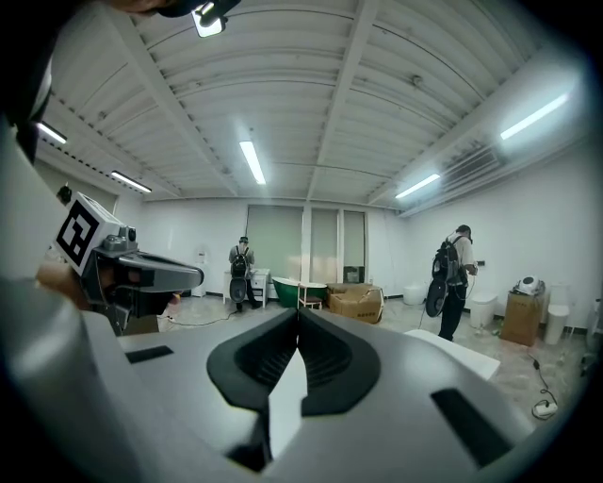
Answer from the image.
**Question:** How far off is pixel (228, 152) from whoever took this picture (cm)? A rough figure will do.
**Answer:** 218 centimeters.

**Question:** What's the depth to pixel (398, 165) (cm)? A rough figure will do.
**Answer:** 231 centimeters.

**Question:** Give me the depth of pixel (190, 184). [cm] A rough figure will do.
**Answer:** 319 centimeters.

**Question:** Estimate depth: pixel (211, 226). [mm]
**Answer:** 3701 millimeters.

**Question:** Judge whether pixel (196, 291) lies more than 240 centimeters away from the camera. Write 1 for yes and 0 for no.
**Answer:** 1

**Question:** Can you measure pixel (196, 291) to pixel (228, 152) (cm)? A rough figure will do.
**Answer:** 345 centimeters.

